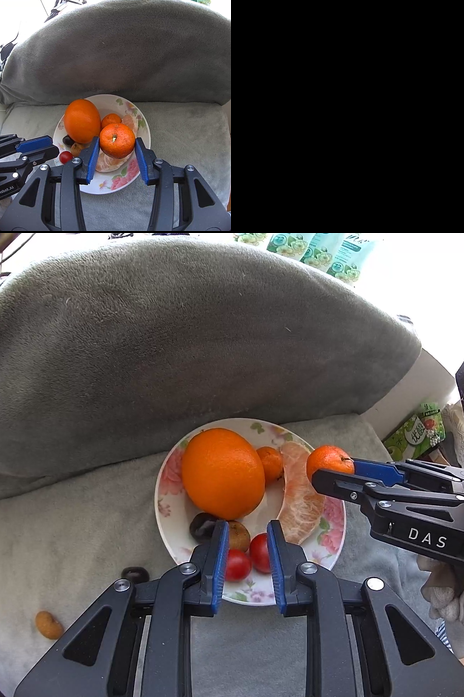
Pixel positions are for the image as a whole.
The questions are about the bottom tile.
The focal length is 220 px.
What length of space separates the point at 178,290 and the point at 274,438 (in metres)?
0.178

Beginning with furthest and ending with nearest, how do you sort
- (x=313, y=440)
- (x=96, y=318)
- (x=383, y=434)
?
(x=383, y=434), (x=313, y=440), (x=96, y=318)

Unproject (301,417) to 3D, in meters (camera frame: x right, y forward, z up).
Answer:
(0.097, 0.291, 0.067)

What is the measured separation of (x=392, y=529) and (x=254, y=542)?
4.35 inches

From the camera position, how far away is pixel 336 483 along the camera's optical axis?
5.33 inches

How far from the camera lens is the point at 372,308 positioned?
14.5 centimetres

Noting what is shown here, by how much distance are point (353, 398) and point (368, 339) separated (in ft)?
0.403

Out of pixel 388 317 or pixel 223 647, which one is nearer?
pixel 223 647

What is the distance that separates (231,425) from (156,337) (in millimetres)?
129

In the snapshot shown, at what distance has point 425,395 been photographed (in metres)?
0.426

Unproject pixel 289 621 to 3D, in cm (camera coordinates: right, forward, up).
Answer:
(5.0, 15.9, -14.4)

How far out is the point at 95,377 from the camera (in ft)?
0.360

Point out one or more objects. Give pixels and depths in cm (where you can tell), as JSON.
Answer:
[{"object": "small mandarin", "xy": [270, 461], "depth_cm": 20.3}, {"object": "floral white plate", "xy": [172, 540], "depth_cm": 15.5}, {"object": "brown fruit", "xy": [240, 536], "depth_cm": 17.0}, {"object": "dark plum", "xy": [203, 525], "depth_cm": 16.3}, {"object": "small orange kumquat", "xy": [49, 624]}]

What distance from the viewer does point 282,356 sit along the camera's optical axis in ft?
0.578

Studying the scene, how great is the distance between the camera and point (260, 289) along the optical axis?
0.364 ft

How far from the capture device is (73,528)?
0.160m

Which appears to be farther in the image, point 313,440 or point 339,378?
point 313,440

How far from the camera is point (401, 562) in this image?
20.5cm
